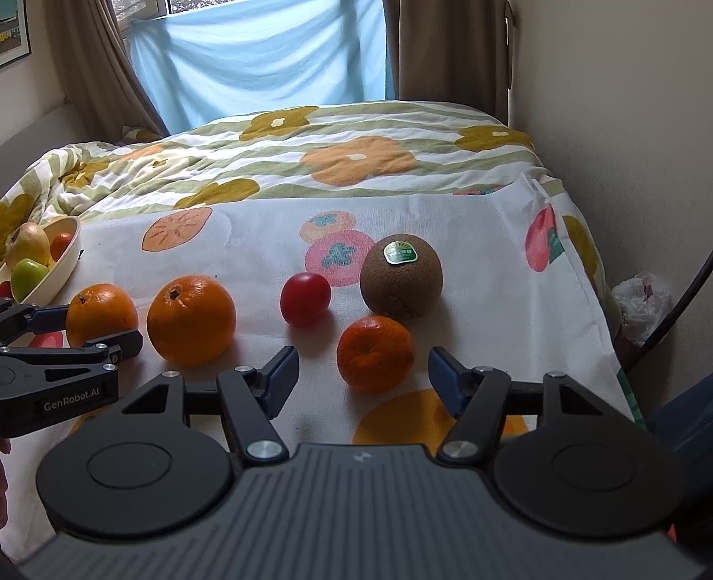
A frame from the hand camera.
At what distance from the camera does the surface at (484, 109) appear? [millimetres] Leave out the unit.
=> 1235
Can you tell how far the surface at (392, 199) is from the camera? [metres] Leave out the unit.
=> 0.305
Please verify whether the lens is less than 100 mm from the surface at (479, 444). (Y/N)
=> Y.
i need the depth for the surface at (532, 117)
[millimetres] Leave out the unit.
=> 998
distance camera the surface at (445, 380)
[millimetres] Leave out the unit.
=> 109
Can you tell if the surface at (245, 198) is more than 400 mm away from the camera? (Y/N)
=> Y.
